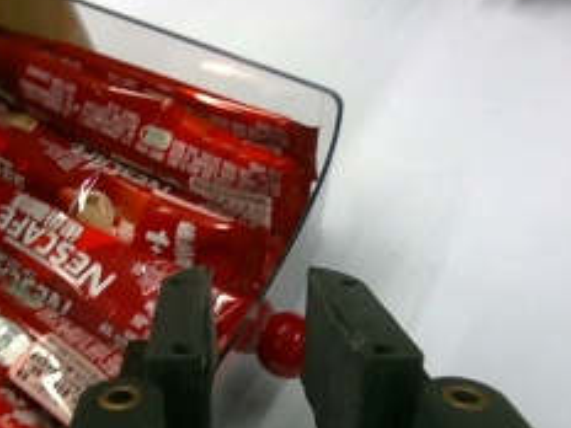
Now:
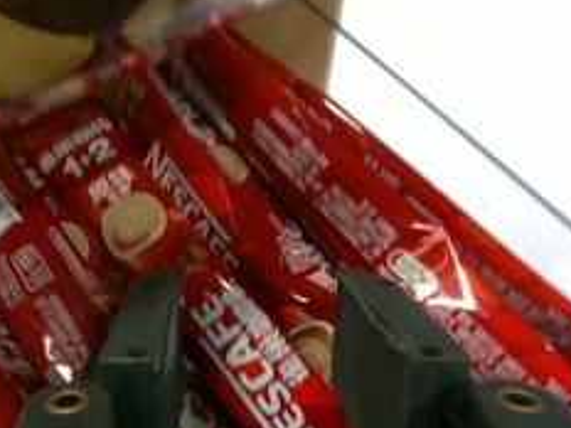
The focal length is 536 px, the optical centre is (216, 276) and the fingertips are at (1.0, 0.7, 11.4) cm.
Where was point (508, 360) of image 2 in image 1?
[225, 164]
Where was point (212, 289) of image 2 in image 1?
[5, 202]
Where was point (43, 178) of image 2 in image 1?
out of view
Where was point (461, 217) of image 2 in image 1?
[183, 87]
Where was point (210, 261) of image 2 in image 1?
[0, 185]
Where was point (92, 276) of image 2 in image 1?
out of view
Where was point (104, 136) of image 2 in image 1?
out of view
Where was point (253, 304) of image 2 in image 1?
[35, 199]
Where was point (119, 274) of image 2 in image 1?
out of view
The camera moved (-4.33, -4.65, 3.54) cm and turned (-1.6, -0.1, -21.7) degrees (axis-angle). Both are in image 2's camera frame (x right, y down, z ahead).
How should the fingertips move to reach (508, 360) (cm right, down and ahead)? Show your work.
Match in image 1: (225, 164)
Lens distortion: small
Corrected for the turn = (225, 164) rotated by (1.6, 0.1, 21.7) degrees = (270, 160)
Parallax in x = 270 − 508 = -238 px
Pixels from centre = 270 − 216 = 54 px
Depth = (focal length × move right − pixels from centre × move ahead) / parallax = (536 × (-4.33) − 54 × 3.54) / (-238) = (-2320.88 − 191.16) / (-238) = -2512.04 / (-238) = 10.6 cm
Right of the camera = (x − centre x) × depth / focal length = (508 − 216) × 10.6 / 536 = 5.8 cm
Down from the camera = (y − centre y) × depth / focal length = (360 − 276) × 10.6 / 536 = 1.7 cm
From the fingertips = (right, down, depth) − fingertips = (5.8, 1.7, 10.6) − (1.0, 0.7, 11.4) = (4.8, 1.0, -0.8) cm
Would closing now pinch that exact spot? maybe
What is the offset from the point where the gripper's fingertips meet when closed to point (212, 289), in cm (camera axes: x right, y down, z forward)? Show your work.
Match in image 1: (5, 202)
Lens distortion: small
Corrected for the turn = (5, 202) rotated by (1.6, 0.1, 21.7) degrees = (50, 114)
Parallax in y = 114 − 289 = -175 px
Pixels from centre = 114 − 276 = -162 px
Depth = (focal length × move down − pixels from centre × move ahead) / parallax = (536 × (-4.65) − (-162) × 3.54) / (-175) = (-2492.4 − (-573.48)) / (-175) = -1918.92 / (-175) = 11.0 cm
Right of the camera = (x − centre x) × depth / focal length = (212 − 216) × 11.0 / 536 = -0.1 cm
Down from the camera = (y − centre y) × depth / focal length = (289 − 276) × 11.0 / 536 = 0.3 cm
From the fingertips = (right, down, depth) − fingertips = (-0.1, 0.3, 11.0) − (1.0, 0.7, 11.4) = (-1.1, -0.4, -0.4) cm
Would closing now pinch that exact spot? yes
